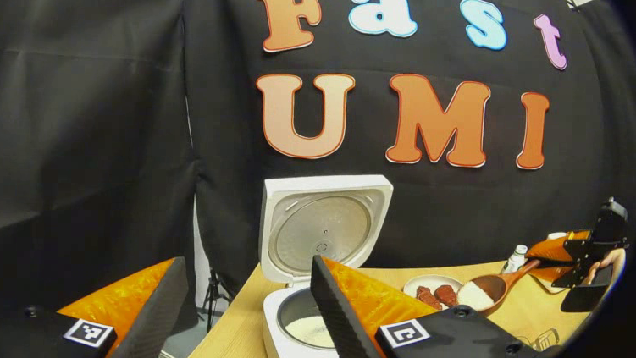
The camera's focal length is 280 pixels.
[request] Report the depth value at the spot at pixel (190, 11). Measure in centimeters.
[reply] 75.8 centimeters
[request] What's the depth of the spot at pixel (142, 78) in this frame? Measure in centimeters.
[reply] 62.8 centimeters
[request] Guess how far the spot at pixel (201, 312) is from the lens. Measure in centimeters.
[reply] 129.1 centimeters
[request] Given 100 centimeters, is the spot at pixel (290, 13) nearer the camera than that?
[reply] Yes
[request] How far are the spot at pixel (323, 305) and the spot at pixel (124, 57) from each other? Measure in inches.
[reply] 32.1 inches
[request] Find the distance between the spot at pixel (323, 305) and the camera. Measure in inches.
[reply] 5.2 inches
